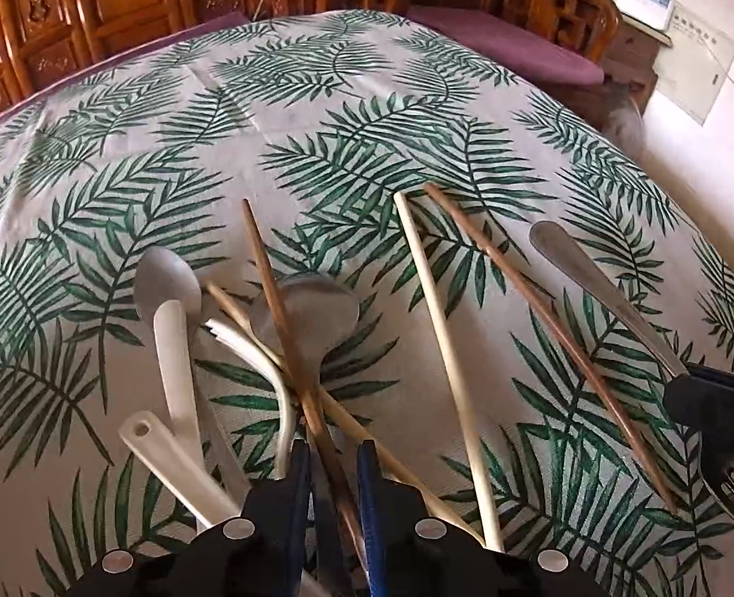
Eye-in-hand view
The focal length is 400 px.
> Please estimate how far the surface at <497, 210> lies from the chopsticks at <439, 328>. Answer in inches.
3.7 inches
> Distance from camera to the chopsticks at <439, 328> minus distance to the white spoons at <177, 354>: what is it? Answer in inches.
0.9 inches
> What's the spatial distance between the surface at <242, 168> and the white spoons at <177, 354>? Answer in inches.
5.2 inches
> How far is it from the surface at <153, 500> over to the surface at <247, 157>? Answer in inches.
7.9 inches
